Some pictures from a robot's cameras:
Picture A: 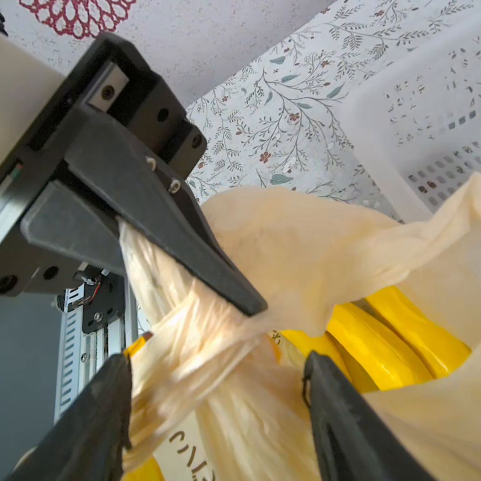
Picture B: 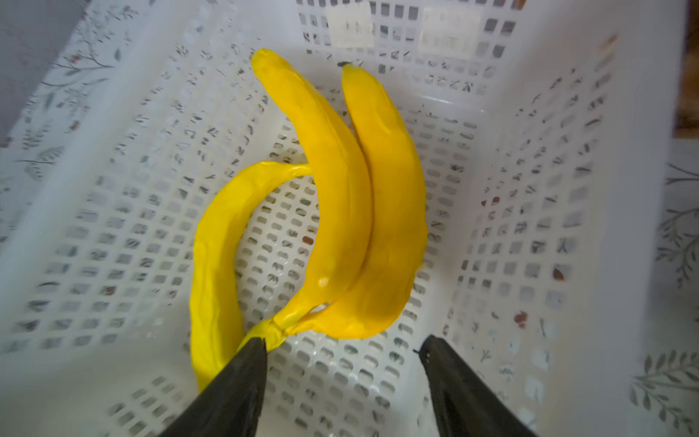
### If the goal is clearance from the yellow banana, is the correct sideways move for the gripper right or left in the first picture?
left

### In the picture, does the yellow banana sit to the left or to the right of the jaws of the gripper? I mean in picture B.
left

